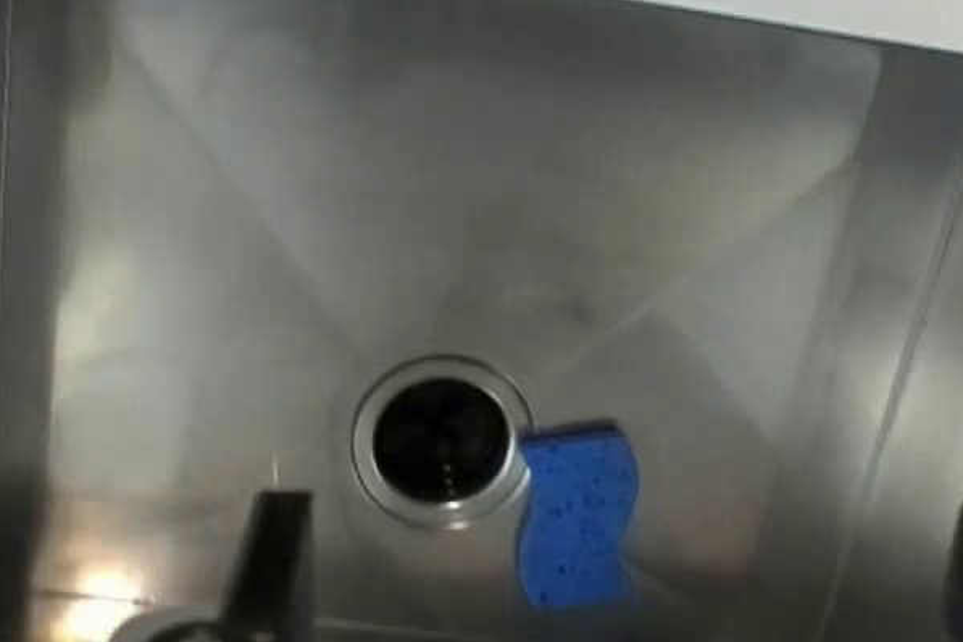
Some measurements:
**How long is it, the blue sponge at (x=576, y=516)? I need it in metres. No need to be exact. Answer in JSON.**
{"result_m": 0.12}

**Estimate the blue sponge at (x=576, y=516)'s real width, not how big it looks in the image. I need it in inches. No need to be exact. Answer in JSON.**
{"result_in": 3}

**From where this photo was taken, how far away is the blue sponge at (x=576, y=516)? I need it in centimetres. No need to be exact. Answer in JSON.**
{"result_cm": 76}

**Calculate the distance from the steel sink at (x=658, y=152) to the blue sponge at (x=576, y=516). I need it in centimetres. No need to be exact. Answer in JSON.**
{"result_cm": 23}

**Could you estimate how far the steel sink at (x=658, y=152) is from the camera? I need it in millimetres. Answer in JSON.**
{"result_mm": 698}

